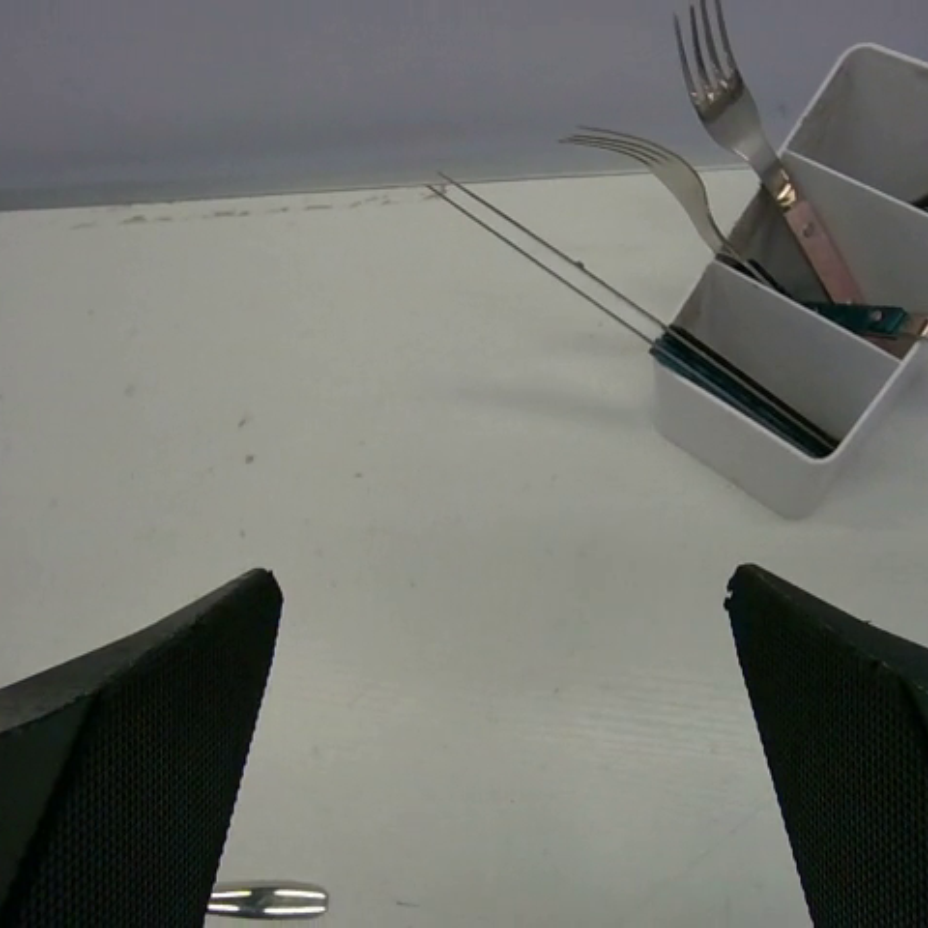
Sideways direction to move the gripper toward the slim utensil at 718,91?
right

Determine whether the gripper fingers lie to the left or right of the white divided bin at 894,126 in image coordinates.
left

